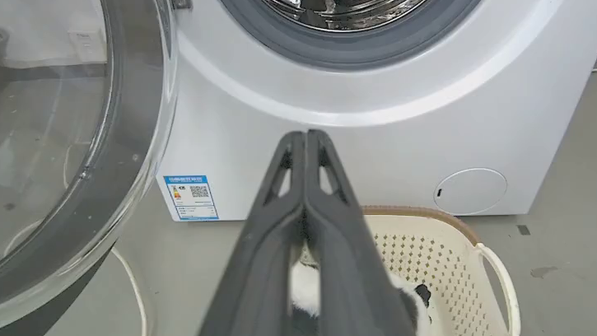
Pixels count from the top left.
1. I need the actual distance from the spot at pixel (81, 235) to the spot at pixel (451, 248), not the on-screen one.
43.1 cm
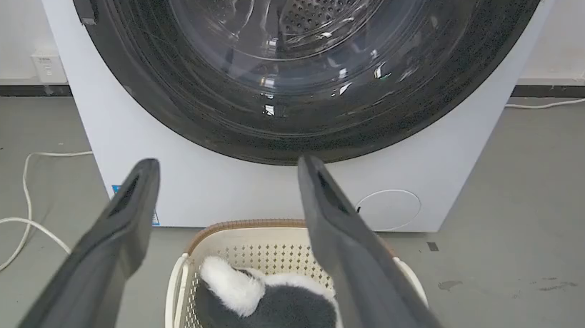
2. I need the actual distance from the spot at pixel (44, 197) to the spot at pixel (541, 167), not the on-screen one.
117.3 cm
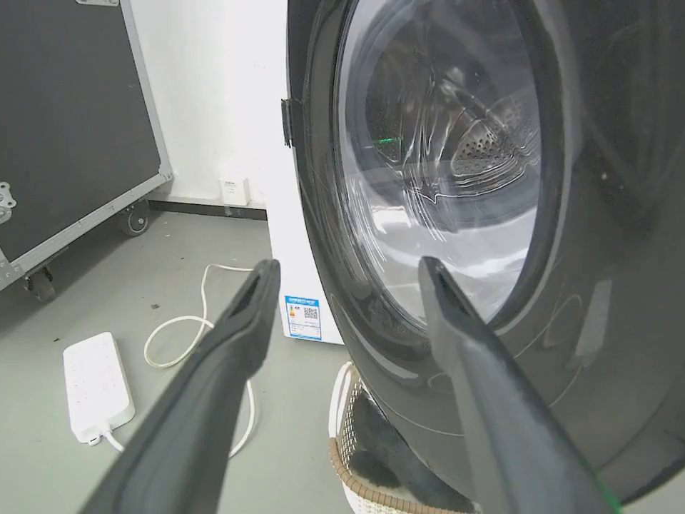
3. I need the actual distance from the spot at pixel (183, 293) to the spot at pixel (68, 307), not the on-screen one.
29.1 cm
